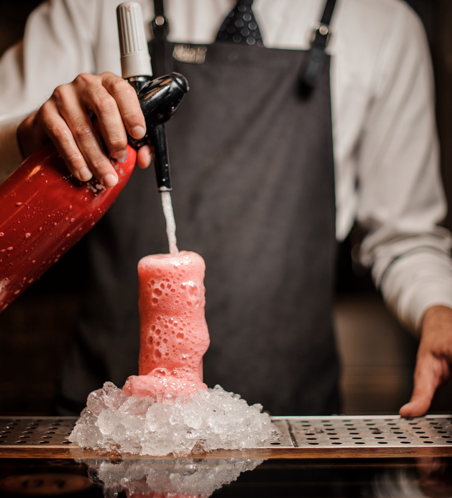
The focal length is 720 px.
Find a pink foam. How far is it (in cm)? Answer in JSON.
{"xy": [170, 326], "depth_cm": 72.9}
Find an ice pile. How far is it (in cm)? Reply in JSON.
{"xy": [169, 423], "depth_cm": 68.3}
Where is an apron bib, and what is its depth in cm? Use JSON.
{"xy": [235, 234], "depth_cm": 103.7}
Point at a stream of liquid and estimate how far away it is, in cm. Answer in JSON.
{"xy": [169, 221], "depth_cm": 76.3}
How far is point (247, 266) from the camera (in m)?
1.04
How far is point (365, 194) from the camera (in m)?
1.19
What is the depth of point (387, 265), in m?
1.13
